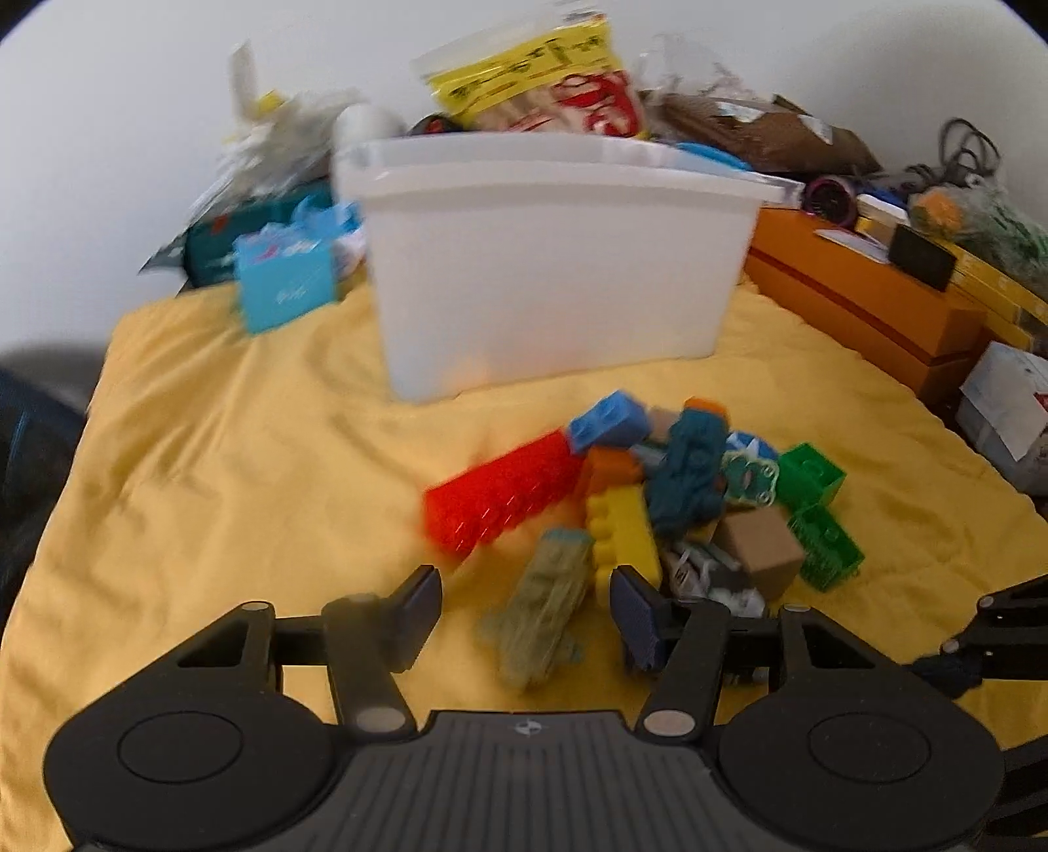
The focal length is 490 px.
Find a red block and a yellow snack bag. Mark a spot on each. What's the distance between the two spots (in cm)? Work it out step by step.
Red block: at (485, 501), depth: about 19.2 cm
Yellow snack bag: at (525, 75), depth: about 47.6 cm
Offset in the image plane: about 51.4 cm
Depth offset = 47.6 - 19.2 = 28.4 cm
Straight-line distance = sqrt(offset in the image plane^2 + depth offset^2) = sqrt(51.4^2 + 28.4^2) = 58.7 cm
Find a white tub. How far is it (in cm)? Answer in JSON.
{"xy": [522, 255], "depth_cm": 23.6}
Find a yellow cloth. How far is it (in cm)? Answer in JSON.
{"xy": [238, 468], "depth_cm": 22.0}
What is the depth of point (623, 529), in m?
0.182
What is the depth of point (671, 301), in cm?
29.1
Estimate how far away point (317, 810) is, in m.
0.042
